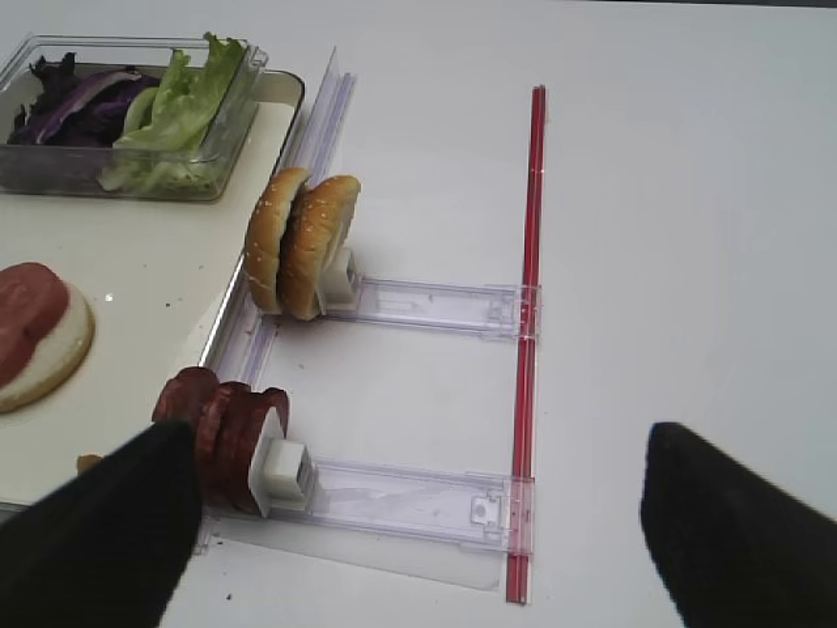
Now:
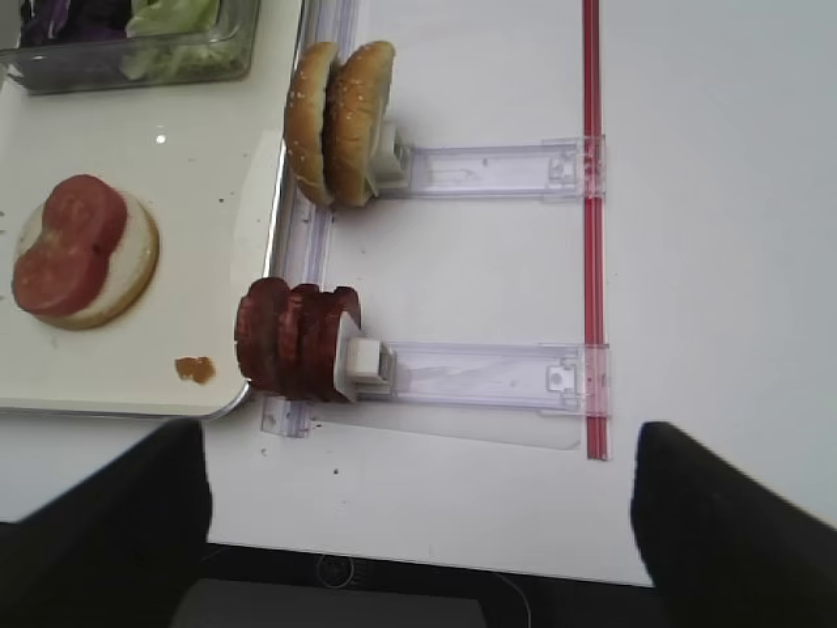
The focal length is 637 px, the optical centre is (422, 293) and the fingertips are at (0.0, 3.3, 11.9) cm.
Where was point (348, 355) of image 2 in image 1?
[268, 456]
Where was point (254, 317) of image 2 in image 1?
[178, 401]
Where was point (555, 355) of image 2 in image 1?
[481, 485]
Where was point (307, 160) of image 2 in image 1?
[264, 261]
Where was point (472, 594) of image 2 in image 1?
out of view
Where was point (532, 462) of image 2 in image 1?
[447, 601]
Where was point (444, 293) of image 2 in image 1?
[376, 414]
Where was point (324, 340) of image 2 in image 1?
[246, 435]
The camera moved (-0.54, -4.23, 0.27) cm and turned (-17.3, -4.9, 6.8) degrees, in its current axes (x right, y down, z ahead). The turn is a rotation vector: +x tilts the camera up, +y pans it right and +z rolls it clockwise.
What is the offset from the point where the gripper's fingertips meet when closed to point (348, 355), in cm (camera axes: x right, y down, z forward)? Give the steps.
Match in image 1: (268, 456)
Lens distortion: small
With the camera's turn undone = (268, 456) rotated by (17.3, 4.9, -6.8) degrees = (337, 273)
Disparity in y = 273 - 355 = -82 px
Pixels from centre = 273 - 293 = -20 px
Depth = (focal length * move down - pixels from centre * move ahead) / disparity = (637 * (-4.23) - (-20) * 0.27) / (-82) = (-2694.51 - (-5.4)) / (-82) = -2689.11 / (-82) = 32.8 cm
Right of the camera = (x - centre x) * depth / focal length = (348 - 422) * 32.8 / 637 = -3.8 cm
Down from the camera = (y - centre y) * depth / focal length = (355 - 293) * 32.8 / 637 = 3.2 cm
From the fingertips = (right, down, depth) - fingertips = (-3.8, 3.2, 32.8) - (0.0, 3.3, 11.9) = (-3.8, -0.1, 20.9) cm
Between the fingers? no
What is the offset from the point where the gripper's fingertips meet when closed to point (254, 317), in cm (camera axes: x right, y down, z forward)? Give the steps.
Match in image 1: (178, 401)
Lens distortion: small
With the camera's turn undone = (178, 401) rotated by (17.3, 4.9, -6.8) degrees = (244, 231)
Disparity in y = 231 - 317 = -86 px
Pixels from centre = 231 - 293 = -62 px
Depth = (focal length * move down - pixels from centre * move ahead) / disparity = (637 * (-4.23) - (-62) * 0.27) / (-86) = (-2694.51 - (-16.74)) / (-86) = -2677.77 / (-86) = 31.1 cm
Right of the camera = (x - centre x) * depth / focal length = (254 - 422) * 31.1 / 637 = -8.2 cm
Down from the camera = (y - centre y) * depth / focal length = (317 - 293) * 31.1 / 637 = 1.2 cm
From the fingertips = (right, down, depth) - fingertips = (-8.2, 1.2, 31.1) - (0.0, 3.3, 11.9) = (-8.2, -2.1, 19.2) cm
Between the fingers? no
